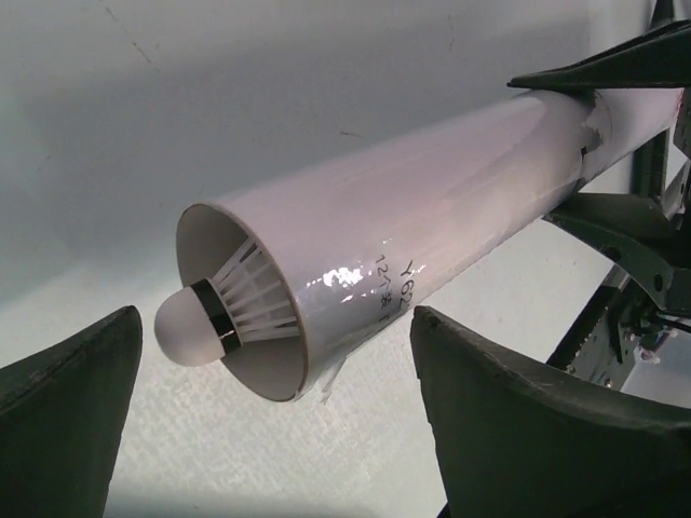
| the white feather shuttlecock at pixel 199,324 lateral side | Left |
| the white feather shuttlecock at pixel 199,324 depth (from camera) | 13.4 cm |
